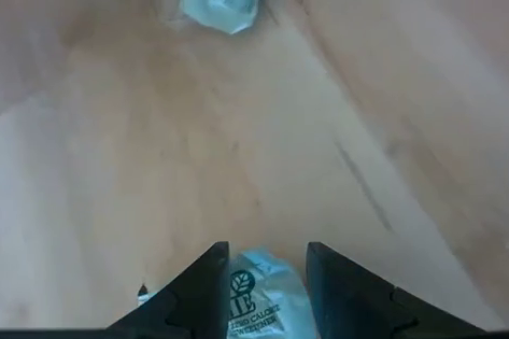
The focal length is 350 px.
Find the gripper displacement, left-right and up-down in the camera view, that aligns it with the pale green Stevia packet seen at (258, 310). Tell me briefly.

Roughly 0.4 cm left and 1.3 cm down.

